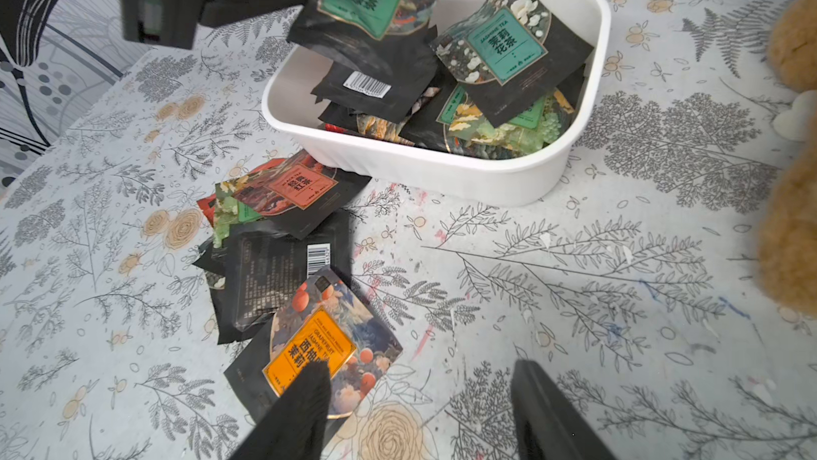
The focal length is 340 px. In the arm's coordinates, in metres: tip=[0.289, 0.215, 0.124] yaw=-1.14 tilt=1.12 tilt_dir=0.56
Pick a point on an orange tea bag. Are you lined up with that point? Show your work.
Orange tea bag: at (319, 345)
Where the gripper would land if lowered vertically: (476, 415)
Error right in the picture ≈ -0.097 m
Error up in the picture ≈ 0.037 m
Picture right, in the arm's axes = (cos(yaw), sin(yaw)) = (cos(-1.14), sin(-1.14)) = (0.418, -0.909)
Picture up, in the arm's axes = (-sin(yaw), cos(yaw)) = (0.909, 0.418)
Move = error right × picture right + error up × picture up = -0.097 × (0.418, -0.909) + 0.037 × (0.909, 0.418) = (-0.007, 0.104) m
Target = tip + move = (0.289, 0.215) + (-0.007, 0.104) = (0.282, 0.319) m
Length of the move = √((-0.007)² + 0.104²) = 0.104 m
Lined up (within 0.02 m)? 0.104 ≥ 0.02, so no
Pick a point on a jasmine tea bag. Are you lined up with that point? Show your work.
Jasmine tea bag: at (509, 43)
Where the gripper would land if lowered vertically: (476, 415)
Error right in the picture ≈ 0.051 m
Error up in the picture ≈ 0.201 m
Picture right, in the arm's axes = (cos(yaw), sin(yaw)) = (cos(-1.14), sin(-1.14)) = (0.418, -0.909)
Picture up, in the arm's axes = (-sin(yaw), cos(yaw)) = (0.909, 0.418)
Move = error right × picture right + error up × picture up = 0.051 × (0.418, -0.909) + 0.201 × (0.909, 0.418) = (0.204, 0.038) m
Target = tip + move = (0.289, 0.215) + (0.204, 0.038) = (0.493, 0.253) m
Length of the move = √(0.204² + 0.038²) = 0.208 m
Lined up (within 0.02 m)? 0.208 ≥ 0.02, so no
